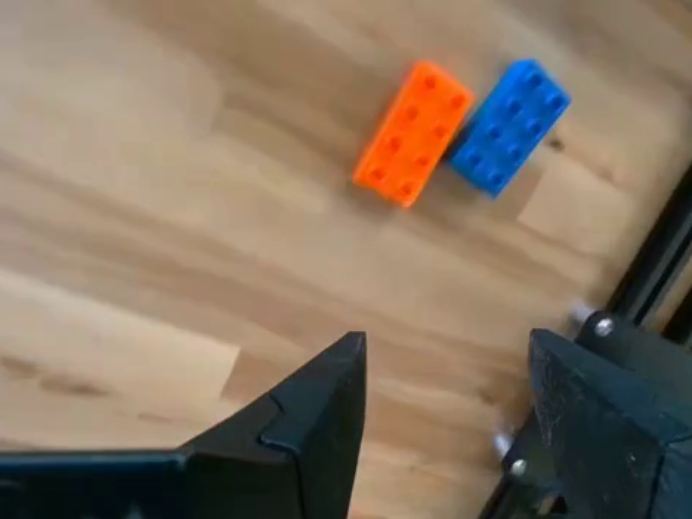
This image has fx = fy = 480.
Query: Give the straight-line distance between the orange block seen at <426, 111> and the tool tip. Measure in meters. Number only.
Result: 0.151
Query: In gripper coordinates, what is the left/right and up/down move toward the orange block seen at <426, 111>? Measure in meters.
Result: left: 0.002 and up: 0.045
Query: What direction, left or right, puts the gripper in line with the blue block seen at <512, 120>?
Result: right
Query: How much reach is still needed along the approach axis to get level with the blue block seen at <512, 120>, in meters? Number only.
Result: 0.155
